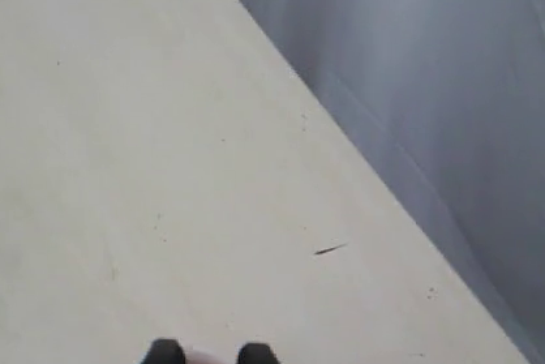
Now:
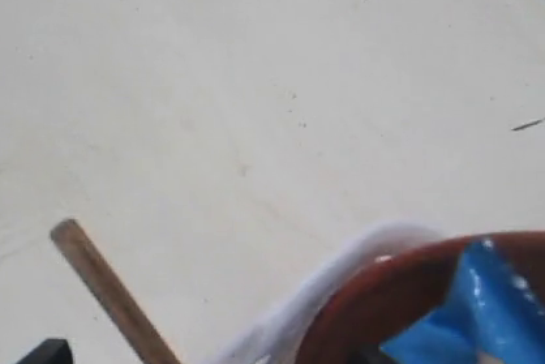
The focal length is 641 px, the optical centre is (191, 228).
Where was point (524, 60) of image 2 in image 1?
[332, 199]
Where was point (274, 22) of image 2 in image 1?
[150, 154]
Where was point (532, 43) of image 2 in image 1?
[339, 186]
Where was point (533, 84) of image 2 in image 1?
[335, 218]
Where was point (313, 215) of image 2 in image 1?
[162, 313]
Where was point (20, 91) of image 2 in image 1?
out of view
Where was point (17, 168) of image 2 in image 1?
out of view
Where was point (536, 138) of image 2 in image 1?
[330, 261]
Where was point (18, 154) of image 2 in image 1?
out of view
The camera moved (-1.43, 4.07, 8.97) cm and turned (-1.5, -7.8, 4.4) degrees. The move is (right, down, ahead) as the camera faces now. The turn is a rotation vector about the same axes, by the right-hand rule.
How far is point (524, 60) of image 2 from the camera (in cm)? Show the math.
Same point in image 1: (332, 199)
Lens distortion: small
Without the rotation = (332, 199) rotated by (1.5, 7.8, -4.4) degrees = (424, 166)
Shift in y = 166 - 60 = 106 px
Pixels from centre = 166 - 228 = -62 px
Depth = (focal length * move down - pixels from centre * move ahead) / shift = (641 * 4.07 - (-62) * 8.97) / 106 = (2608.87 - (-556.14)) / 106 = 3165.01 / 106 = 29.9 cm
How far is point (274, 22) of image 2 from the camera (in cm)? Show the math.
Same point in image 1: (150, 154)
Lens distortion: small
Without the rotation = (150, 154) rotated by (1.5, 7.8, -4.4) degrees = (231, 137)
Shift in y = 137 - 22 = 115 px
Pixels from centre = 137 - 228 = -91 px
Depth = (focal length * move down - pixels from centre * move ahead) / shift = (641 * 4.07 - (-91) * 8.97) / 115 = (2608.87 - (-816.27)) / 115 = 3425.14 / 115 = 29.8 cm
